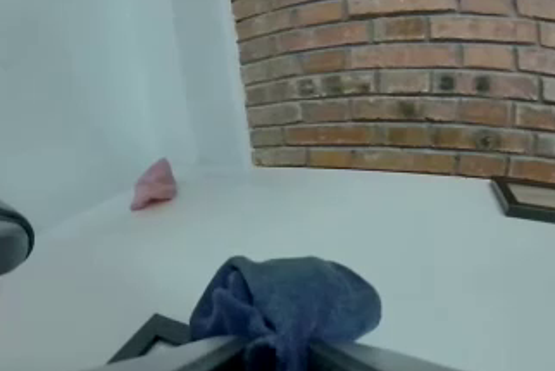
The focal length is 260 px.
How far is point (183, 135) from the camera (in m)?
0.57
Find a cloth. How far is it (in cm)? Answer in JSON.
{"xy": [155, 187], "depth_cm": 40.1}
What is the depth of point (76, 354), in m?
0.14
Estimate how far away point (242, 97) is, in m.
0.68
